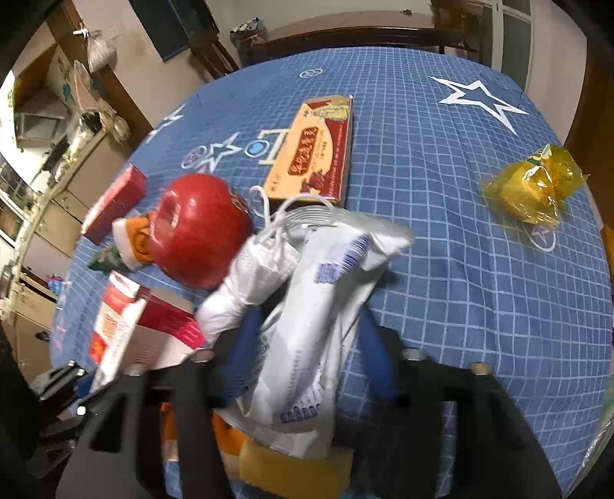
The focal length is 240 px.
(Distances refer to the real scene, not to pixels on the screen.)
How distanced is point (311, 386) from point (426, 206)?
125 mm

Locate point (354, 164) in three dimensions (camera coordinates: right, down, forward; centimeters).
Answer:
(3.5, -6.9, 17.1)

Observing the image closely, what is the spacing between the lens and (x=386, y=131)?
0.182 meters

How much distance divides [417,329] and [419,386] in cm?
5.2

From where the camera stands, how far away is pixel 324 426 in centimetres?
8.5

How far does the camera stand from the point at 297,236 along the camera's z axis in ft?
0.365

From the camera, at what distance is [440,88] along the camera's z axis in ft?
0.674

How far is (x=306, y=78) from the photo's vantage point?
28.6cm

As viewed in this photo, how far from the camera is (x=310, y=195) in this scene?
0.436ft

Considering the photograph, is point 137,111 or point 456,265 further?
point 137,111

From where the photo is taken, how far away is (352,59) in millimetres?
296

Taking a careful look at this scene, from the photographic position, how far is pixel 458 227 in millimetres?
126

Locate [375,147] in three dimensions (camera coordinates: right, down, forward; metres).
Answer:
(0.054, -0.087, 0.175)

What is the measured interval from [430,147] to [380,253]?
0.128 m

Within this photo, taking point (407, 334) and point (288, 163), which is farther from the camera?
point (288, 163)

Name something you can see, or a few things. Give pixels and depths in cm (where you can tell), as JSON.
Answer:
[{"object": "orange box", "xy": [311, 154], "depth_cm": 15.0}, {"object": "crumpled white plastic packet", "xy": [326, 292], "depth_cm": 9.3}, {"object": "yellow wrapper", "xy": [537, 188]}, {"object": "red apple", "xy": [200, 230], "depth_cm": 11.2}, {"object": "white face mask", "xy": [250, 284], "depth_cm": 10.7}, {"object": "yellow sponge", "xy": [296, 468]}]

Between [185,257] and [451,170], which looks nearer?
[185,257]

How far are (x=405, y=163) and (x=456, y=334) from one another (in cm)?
12.5
